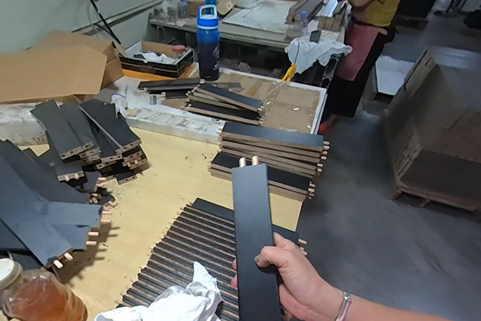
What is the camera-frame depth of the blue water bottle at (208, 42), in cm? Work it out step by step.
Edges: (208, 4), (208, 81)
Actual span parallel to the image plane ≈ 36.0 cm
Span in pixels = 81 - 4 = 77 px
Focal length ≈ 240 px
Distance from the camera = focal length · actual span / span in pixels = 240 · 36.0 / 77 = 112.2 cm
